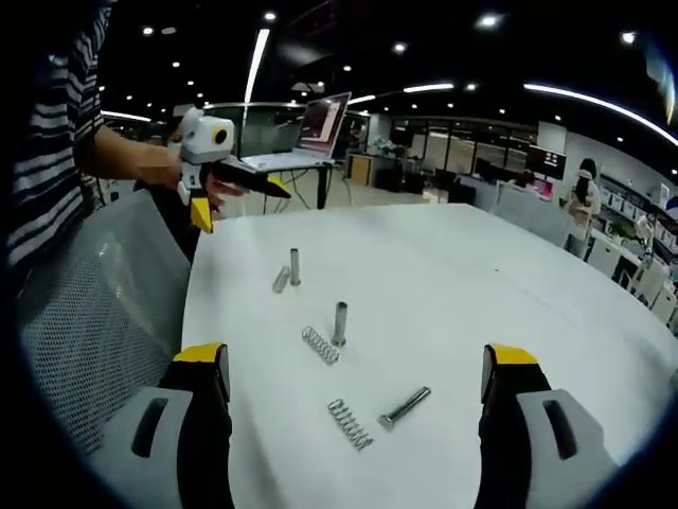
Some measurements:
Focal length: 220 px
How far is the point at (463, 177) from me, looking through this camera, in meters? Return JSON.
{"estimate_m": 4.139}
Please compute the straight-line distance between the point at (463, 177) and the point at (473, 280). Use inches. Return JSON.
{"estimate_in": 183.4}
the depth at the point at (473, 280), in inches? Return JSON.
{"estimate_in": 15.0}
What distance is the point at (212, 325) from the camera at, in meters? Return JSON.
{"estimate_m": 0.236}
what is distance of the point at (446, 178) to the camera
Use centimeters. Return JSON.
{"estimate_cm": 462.1}
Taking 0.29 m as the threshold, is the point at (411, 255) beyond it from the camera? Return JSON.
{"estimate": true}
